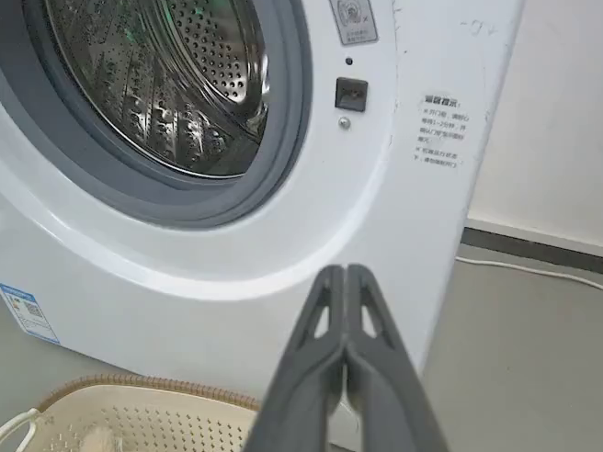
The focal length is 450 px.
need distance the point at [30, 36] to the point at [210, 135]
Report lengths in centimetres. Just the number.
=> 21
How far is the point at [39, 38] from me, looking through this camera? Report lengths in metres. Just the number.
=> 0.50
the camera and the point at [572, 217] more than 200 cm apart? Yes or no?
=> No
